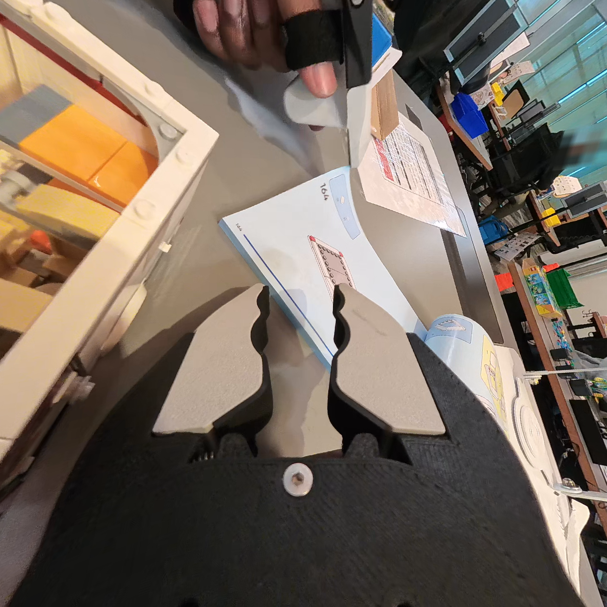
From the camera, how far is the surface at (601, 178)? 4.05 m.
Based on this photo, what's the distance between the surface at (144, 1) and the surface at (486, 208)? 4.30 m.
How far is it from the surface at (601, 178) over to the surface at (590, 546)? 5.55 m.
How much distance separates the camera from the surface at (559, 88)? 4.37 m.
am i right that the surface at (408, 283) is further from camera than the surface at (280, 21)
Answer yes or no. Yes.
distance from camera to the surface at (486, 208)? 3.44 m.
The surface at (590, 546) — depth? 1.02 m.
